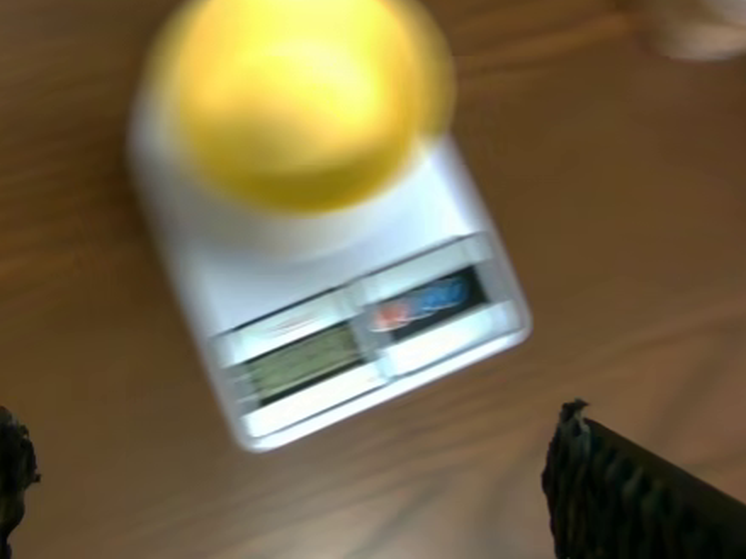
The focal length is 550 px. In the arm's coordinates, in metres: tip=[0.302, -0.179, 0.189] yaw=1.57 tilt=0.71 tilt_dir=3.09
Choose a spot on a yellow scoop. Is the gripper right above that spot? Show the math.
Yellow scoop: pixel (301, 65)
Spot straight below the gripper: (274, 416)
Error right in the image ≈ 0.010 m
Error up in the image ≈ 0.172 m
Image right, in the arm's axes = (cos(yaw), sin(yaw)) = (cos(1.57), sin(1.57)) = (0.001, 1.000)
Image up, in the arm's axes = (-sin(yaw), cos(yaw)) = (-1.000, 0.001)
Move = error right × image right + error up × image up = 0.010 × (0.001, 1.000) + 0.172 × (-1.000, 0.001) = (-0.172, 0.010) m
New position = tip + move = (0.302, -0.179) + (-0.172, 0.010) = (0.130, -0.169) m
Distance to move = √((-0.172)² + 0.010²) = 0.172 m
Lined up (within 0.02 m)? 0.172 ≥ 0.02, so no
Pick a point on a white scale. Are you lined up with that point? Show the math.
White scale: pixel (328, 332)
Spot straight below the gripper: (274, 416)
Error right in the image ≈ 0.027 m
Error up in the image ≈ 0.040 m
Image right, in the arm's axes = (cos(yaw), sin(yaw)) = (cos(1.57), sin(1.57)) = (0.001, 1.000)
Image up, in the arm's axes = (-sin(yaw), cos(yaw)) = (-1.000, 0.001)
Move = error right × image right + error up × image up = 0.027 × (0.001, 1.000) + 0.040 × (-1.000, 0.001) = (-0.040, 0.027) m
New position = tip + move = (0.302, -0.179) + (-0.040, 0.027) = (0.262, -0.152) m
Distance to move = √((-0.040)² + 0.027²) = 0.048 m
Lined up (within 0.02 m)? 0.048 ≥ 0.02, so no
